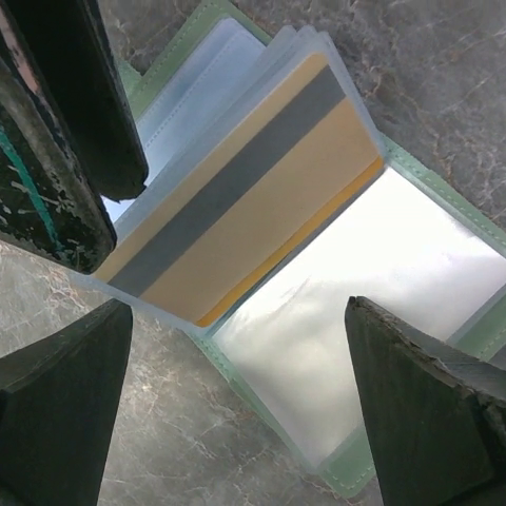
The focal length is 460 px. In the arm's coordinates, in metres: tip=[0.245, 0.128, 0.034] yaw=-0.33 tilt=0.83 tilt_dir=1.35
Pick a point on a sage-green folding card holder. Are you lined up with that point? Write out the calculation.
Sage-green folding card holder: pixel (345, 469)
Where the gripper would land if lowered vertically: (243, 298)
Gap right in the image ≈ 0.038 m
Gap up in the image ≈ -0.066 m
Image right, in the arm's axes = (cos(yaw), sin(yaw)) = (cos(-0.33), sin(-0.33)) = (0.946, -0.324)
Image up, in the arm's axes = (-sin(yaw), cos(yaw)) = (0.324, 0.946)
Move = gap right × image right + gap up × image up = 0.038 × (0.946, -0.324) + (-0.066) × (0.324, 0.946) = (0.015, -0.075) m
Goal = tip + move = (0.245, 0.128) + (0.015, -0.075) = (0.260, 0.053) m
Length of the move = √(0.015² + (-0.075)²) = 0.076 m
Lined up (within 0.02 m)? 0.076 ≥ 0.02, so no
